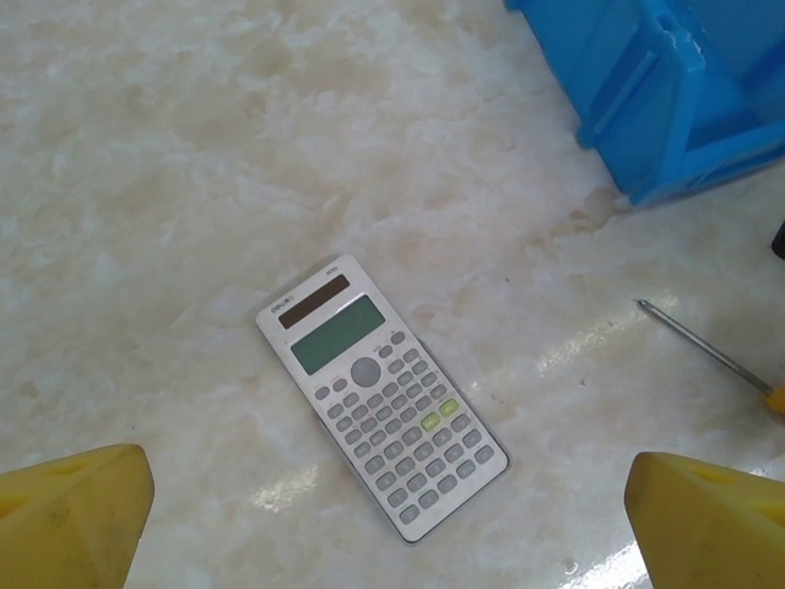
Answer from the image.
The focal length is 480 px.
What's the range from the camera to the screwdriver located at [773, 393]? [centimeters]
30.2
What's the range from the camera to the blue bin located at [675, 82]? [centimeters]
25.3
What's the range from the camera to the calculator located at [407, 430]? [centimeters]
29.2
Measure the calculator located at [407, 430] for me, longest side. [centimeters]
16.9
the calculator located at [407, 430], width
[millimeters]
80
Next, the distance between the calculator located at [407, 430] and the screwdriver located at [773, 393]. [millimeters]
233
